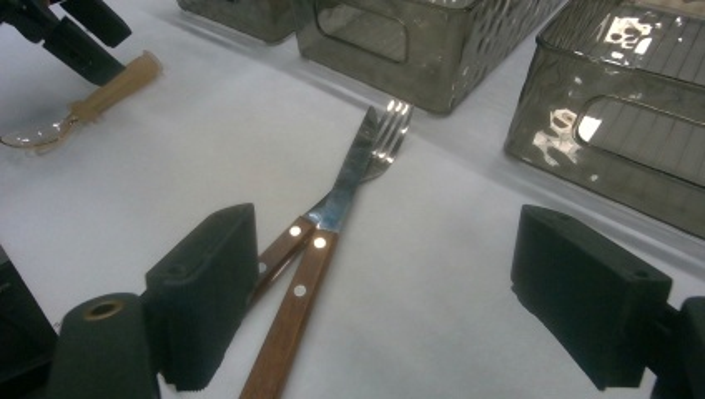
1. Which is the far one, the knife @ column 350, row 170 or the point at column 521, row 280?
The knife @ column 350, row 170.
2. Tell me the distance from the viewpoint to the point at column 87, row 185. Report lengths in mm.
238 mm.
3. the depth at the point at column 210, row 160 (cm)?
24.6 cm.
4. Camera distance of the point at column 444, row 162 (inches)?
9.2 in.
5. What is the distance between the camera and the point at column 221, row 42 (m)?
0.344 m.
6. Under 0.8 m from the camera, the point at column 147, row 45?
Yes.
